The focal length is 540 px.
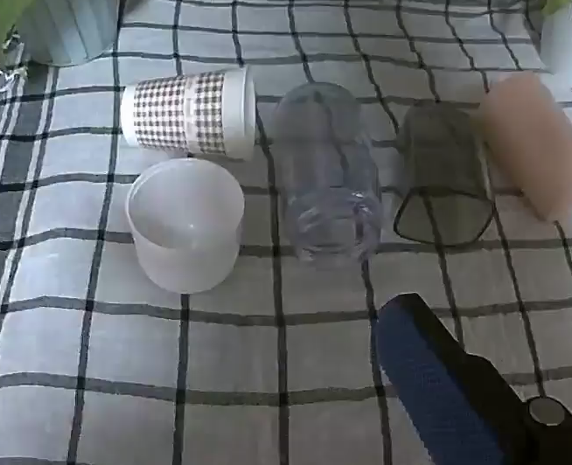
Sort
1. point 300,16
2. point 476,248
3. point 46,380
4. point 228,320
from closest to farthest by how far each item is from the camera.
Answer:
point 46,380
point 228,320
point 476,248
point 300,16

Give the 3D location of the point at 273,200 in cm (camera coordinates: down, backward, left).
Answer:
(-2.3, -38.9, 0.9)

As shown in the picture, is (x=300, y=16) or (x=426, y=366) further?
(x=300, y=16)

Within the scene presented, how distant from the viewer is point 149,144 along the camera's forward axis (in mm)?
384

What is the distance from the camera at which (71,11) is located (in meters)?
0.404

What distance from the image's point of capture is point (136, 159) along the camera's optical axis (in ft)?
1.305

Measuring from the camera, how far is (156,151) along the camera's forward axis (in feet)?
1.323

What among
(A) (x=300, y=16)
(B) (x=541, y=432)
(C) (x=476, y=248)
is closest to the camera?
(B) (x=541, y=432)

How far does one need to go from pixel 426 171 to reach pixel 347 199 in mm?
131

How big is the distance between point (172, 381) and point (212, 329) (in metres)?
0.042

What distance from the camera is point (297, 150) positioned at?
1.128 ft

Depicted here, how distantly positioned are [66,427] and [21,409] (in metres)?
0.030

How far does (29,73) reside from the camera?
0.447 m

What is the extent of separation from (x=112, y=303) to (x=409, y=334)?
10.38 inches

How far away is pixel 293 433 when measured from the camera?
295 mm

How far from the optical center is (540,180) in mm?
381

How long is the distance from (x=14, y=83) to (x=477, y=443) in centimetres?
48.6

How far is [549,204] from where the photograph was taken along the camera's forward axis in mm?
379

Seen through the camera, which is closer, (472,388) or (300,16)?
(472,388)

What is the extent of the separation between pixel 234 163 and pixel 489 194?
8.16 inches

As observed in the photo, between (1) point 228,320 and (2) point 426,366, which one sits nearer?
(2) point 426,366

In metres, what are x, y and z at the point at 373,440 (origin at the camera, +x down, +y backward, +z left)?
(0.122, -0.297, -0.055)

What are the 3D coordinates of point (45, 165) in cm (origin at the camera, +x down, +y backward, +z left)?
(-4.9, -38.3, 18.5)
